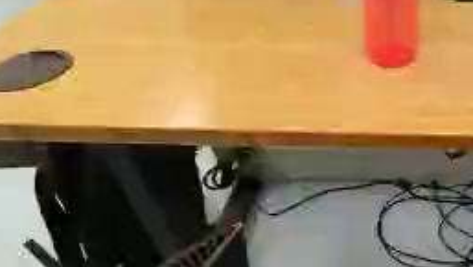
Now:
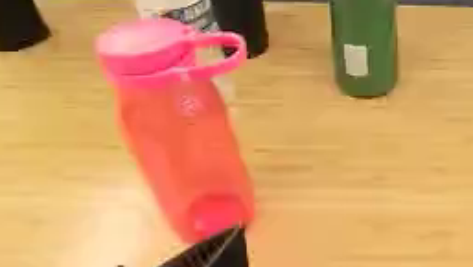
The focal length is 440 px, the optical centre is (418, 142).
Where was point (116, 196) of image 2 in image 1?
[318, 44]
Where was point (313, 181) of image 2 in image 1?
[446, 41]
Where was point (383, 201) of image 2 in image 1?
out of view
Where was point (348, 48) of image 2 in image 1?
out of view
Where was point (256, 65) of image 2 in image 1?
out of view
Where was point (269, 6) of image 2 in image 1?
out of view
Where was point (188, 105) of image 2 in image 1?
out of view
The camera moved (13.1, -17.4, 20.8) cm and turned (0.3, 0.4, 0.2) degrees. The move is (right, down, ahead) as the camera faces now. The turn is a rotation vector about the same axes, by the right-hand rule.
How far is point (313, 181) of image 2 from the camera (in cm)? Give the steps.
Match in image 1: (446, 41)
Lens distortion: small
With the camera's turn undone = (446, 41) rotated by (-0.3, -0.4, -0.2) degrees = (443, 43)
Disparity in y = 43 - 181 = -138 px
Pixels from centre = 43 - 142 = -99 px
Depth = (focal length × move down - pixels from centre × move ahead) / disparity = (440 × (-17.4) - (-99) × 20.8) / (-138) = (-7656 - (-2059.2)) / (-138) = -5596.8 / (-138) = 40.6 cm
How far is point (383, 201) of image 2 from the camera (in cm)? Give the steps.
Match in image 1: out of view, so can't triangulate
Estimated depth ≈ 39.0 cm
